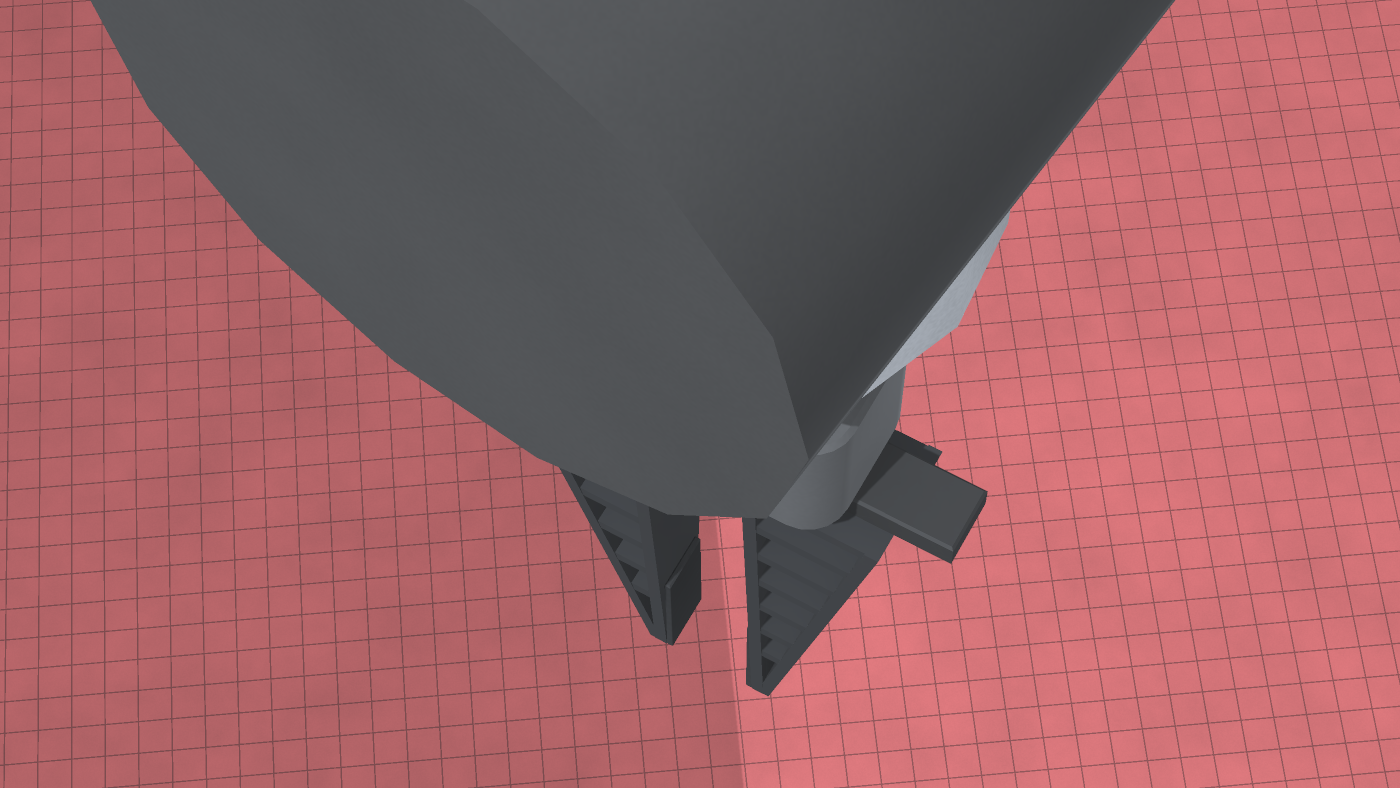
the depth at the point at (925, 334)? Use cm. Just the number. -> 40.8
How far off is the point at (949, 556) from whoever took this picture? Use cm. Just the number. -> 48.1
Is the point at (1255, 3) further away from the camera than the point at (587, 344)? -> Yes.
Is the point at (768, 299) farther from the camera than the point at (593, 636)? -> No.
What's the range from the camera to the point at (237, 424)? Use cm. Just the number. -> 175.7
I want to know how far the point at (949, 556) is from the point at (237, 424). Use cm. Just the number. -> 131.6
